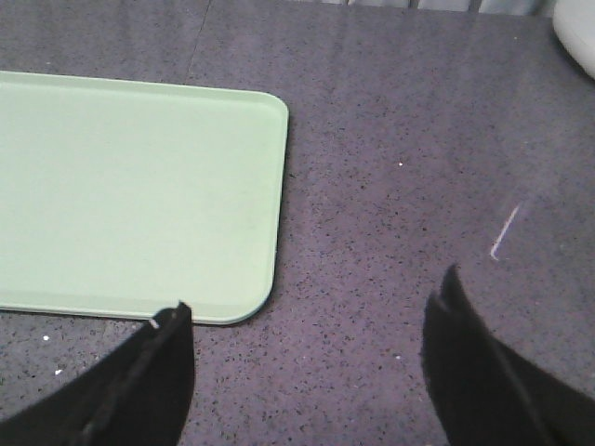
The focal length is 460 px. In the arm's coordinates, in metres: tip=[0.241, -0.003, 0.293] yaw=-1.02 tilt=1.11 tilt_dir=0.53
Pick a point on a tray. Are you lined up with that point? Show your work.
Tray: at (141, 186)
Spot straight below the gripper: below the image
Gap right in the image ≈ -0.131 m
Gap up in the image ≈ 0.228 m
Image right, in the arm's axes = (cos(yaw), sin(yaw)) = (cos(-1.02), sin(-1.02)) = (0.523, -0.852)
Image up, in the arm's axes = (-sin(yaw), cos(yaw)) = (0.852, 0.523)
Move = gap right * image right + gap up * image up = -0.131 * (0.523, -0.852) + 0.228 * (0.852, 0.523) = (0.126, 0.231) m
Goal = tip + move = (0.241, -0.003) + (0.126, 0.231) = (0.367, 0.228) m
Distance to move = sqrt(0.126^2 + 0.231^2) = 0.263 m
Lined up (within 0.02 m)? 0.263 >= 0.02, so no
